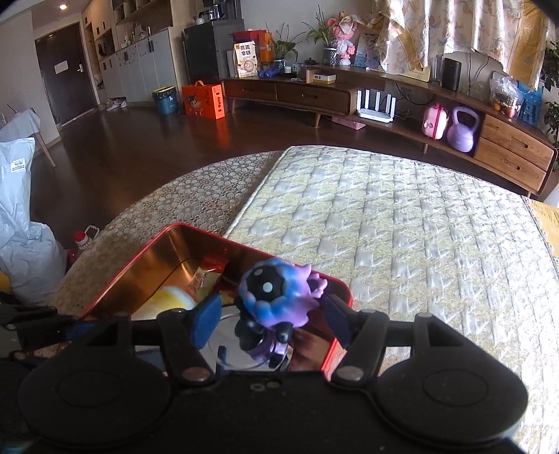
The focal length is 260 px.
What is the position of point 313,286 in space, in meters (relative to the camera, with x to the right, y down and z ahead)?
(0.027, 0.033, 0.178)

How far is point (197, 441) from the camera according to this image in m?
0.035

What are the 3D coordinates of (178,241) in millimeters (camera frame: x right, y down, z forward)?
(-96, 3, 250)

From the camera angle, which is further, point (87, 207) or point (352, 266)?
point (87, 207)

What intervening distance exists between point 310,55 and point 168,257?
79.96 inches

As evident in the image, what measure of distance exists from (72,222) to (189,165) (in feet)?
2.748

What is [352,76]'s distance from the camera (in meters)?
1.423

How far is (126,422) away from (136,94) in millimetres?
3879

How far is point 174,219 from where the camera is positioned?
35.1cm

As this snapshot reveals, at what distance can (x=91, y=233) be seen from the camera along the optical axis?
72.7cm

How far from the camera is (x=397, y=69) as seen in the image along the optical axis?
49.93 inches

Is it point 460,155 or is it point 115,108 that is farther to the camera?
point 115,108

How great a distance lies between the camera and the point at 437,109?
1.146m

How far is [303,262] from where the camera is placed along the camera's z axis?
0.277 meters

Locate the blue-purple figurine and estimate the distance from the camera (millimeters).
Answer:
(276, 297), 154 millimeters

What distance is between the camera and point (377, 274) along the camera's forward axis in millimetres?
258

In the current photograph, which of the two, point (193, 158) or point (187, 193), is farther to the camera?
point (193, 158)

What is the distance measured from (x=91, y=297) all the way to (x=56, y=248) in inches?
26.27
